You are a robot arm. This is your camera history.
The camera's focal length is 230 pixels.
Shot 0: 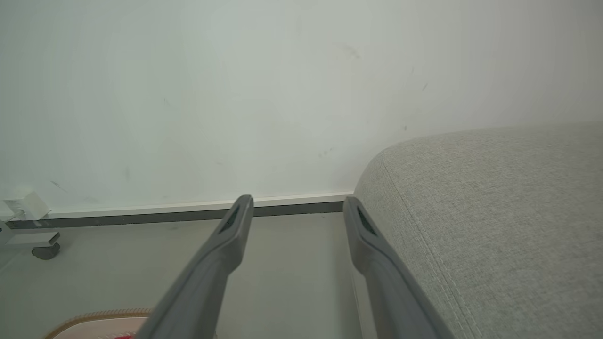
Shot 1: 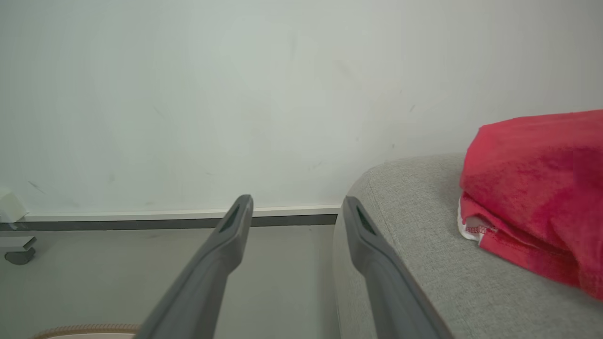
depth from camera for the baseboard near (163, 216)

68.9 cm

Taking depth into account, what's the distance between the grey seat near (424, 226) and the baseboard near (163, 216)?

71.2 cm

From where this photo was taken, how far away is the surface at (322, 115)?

52.6 cm

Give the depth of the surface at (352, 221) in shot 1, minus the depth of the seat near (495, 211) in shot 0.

-9.2 cm

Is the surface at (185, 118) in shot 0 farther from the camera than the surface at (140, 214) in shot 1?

no

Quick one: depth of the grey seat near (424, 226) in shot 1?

21.9 cm

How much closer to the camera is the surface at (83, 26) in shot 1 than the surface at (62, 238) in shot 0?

30.6 cm

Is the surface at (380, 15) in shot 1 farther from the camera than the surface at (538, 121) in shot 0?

no

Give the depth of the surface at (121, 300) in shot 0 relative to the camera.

54.1 cm

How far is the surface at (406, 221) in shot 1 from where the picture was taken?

23.2 cm

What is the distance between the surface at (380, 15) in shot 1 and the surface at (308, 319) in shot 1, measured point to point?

62.2 cm

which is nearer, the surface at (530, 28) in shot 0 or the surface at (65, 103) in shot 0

the surface at (530, 28) in shot 0

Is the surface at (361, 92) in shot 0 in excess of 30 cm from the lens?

yes

